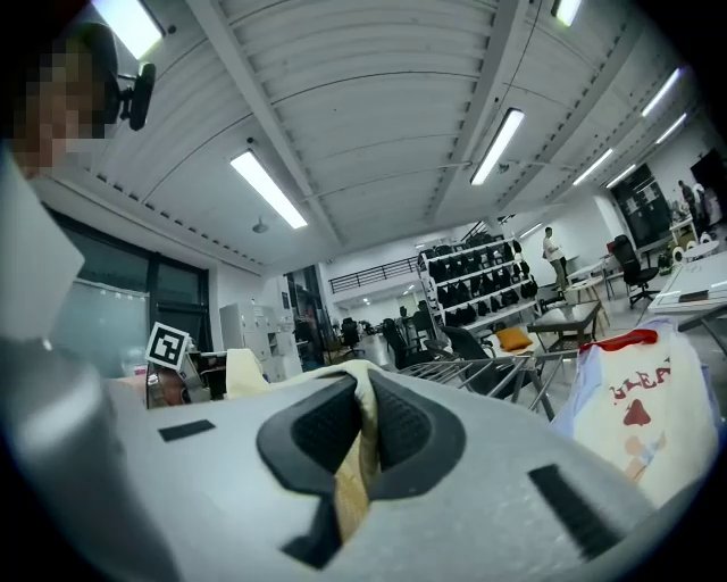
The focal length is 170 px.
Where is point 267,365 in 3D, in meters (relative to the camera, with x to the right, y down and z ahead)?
(-1.624, 1.335, 2.447)

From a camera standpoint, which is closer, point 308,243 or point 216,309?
point 216,309

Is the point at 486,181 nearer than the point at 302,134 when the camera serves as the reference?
No

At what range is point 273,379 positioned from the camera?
2.465m

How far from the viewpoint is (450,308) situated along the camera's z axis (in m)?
2.571

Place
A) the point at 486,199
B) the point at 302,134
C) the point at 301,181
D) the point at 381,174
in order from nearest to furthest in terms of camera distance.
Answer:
the point at 302,134 → the point at 301,181 → the point at 381,174 → the point at 486,199

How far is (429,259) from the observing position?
8.936 feet

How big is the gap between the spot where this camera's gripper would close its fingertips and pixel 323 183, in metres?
2.339

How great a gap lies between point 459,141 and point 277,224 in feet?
9.233

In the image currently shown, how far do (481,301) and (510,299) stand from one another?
2.097ft

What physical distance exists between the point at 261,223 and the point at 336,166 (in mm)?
1120

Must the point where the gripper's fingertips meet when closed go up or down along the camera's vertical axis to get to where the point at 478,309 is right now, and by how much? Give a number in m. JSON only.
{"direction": "down", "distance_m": 0.360}

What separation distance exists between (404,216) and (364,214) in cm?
92.7

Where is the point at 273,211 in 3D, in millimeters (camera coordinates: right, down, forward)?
(-1323, -1039, 2163)

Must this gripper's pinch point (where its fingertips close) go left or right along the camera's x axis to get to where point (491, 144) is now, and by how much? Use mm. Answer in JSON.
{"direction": "right", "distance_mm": 1416}

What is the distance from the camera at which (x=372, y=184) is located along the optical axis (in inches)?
86.86

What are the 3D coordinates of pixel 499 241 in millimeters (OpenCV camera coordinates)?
(2529, -819, 2712)

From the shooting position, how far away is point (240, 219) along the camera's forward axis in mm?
2052

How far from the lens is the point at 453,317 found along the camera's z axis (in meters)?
2.552

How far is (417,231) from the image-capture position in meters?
3.382

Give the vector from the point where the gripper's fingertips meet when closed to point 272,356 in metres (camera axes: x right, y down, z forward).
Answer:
(-1.659, 1.221, 2.581)

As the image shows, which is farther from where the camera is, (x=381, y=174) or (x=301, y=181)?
(x=381, y=174)

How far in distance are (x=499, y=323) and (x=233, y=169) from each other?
4559 mm

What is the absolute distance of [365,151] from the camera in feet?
5.379

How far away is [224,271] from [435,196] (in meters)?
3.987

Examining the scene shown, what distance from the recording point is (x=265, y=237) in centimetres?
264.6

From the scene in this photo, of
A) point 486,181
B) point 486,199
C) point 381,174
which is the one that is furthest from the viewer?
point 486,199
